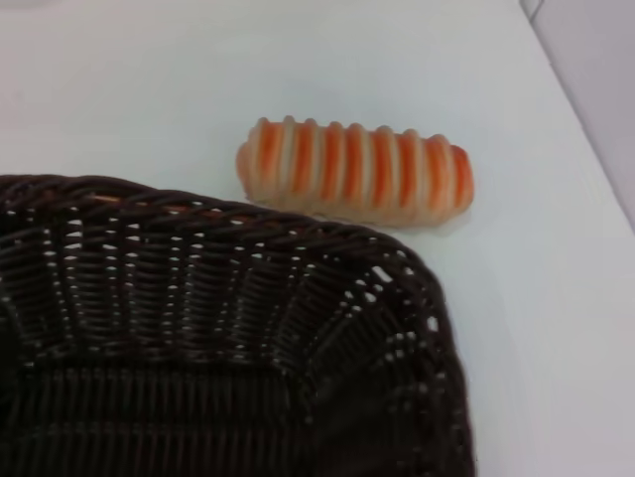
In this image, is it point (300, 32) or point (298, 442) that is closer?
point (298, 442)

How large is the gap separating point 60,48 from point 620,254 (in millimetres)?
395

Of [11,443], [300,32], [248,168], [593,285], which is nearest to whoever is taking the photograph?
[11,443]

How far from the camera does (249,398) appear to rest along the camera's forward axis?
28.7cm

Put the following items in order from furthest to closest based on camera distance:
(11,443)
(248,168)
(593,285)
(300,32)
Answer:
(300,32)
(593,285)
(248,168)
(11,443)

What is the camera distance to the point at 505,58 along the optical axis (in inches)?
19.88

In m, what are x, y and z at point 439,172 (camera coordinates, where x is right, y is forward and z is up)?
(0.068, 0.354, 0.040)

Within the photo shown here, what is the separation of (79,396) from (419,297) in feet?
0.517

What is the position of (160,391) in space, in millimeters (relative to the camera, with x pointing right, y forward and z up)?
(-76, 280, -70)

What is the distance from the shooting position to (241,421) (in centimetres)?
28.1

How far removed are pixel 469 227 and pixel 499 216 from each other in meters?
0.026

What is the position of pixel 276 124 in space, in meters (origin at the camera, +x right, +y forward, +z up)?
(-0.027, 0.343, 0.066)

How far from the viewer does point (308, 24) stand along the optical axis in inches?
18.48

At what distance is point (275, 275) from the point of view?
0.843 ft

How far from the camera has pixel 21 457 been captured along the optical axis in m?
0.252

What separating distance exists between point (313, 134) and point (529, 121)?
208 millimetres

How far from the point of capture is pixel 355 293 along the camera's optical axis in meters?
0.257

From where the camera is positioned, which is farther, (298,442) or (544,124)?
(544,124)

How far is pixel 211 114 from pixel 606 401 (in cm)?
29.4

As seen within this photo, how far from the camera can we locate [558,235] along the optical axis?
1.331ft

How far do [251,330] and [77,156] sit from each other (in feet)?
0.511

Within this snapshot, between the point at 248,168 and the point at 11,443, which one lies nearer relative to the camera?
the point at 11,443

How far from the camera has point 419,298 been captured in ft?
0.780
